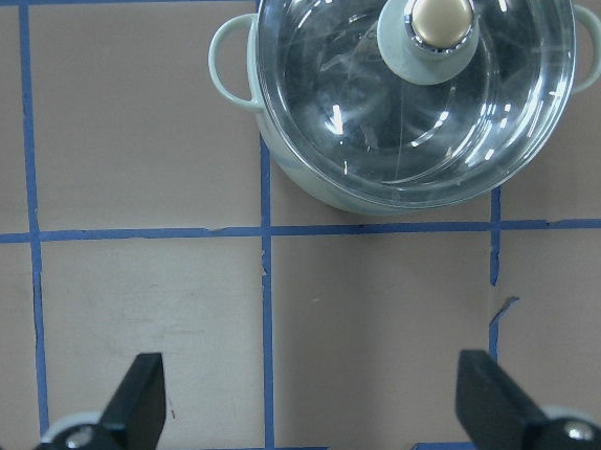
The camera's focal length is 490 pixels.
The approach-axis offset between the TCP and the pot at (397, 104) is 0.267 metres.
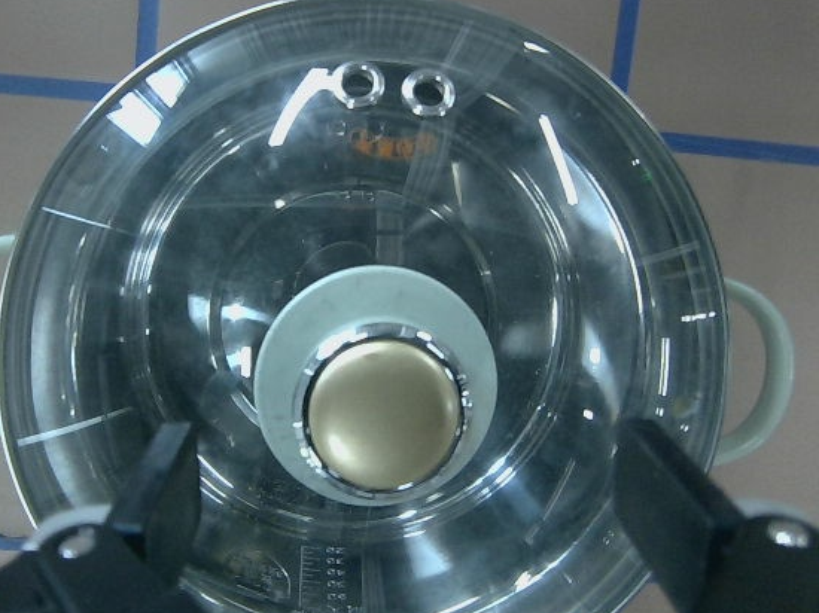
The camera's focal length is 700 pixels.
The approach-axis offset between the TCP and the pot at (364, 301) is 0.028 metres.
